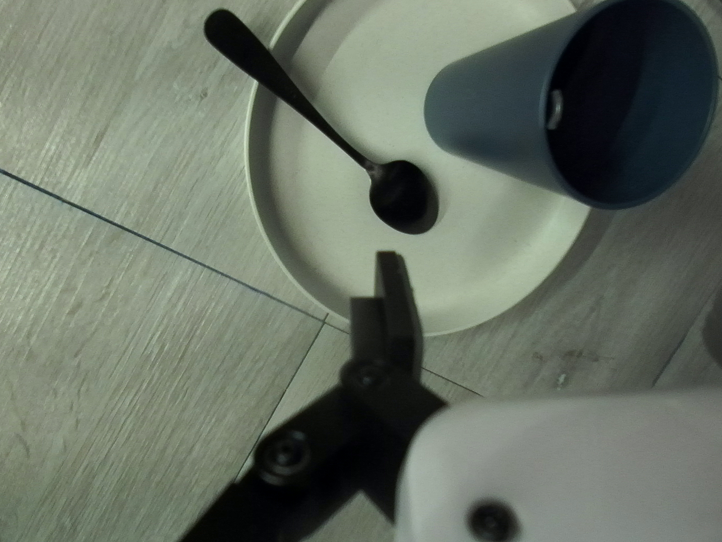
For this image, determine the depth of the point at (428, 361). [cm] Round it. 42 centimeters
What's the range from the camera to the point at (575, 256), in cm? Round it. 43 centimeters
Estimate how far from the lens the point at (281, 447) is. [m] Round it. 0.10 meters
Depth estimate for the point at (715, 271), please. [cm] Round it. 48 centimeters
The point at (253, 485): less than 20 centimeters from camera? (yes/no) yes
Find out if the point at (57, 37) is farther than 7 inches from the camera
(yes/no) yes
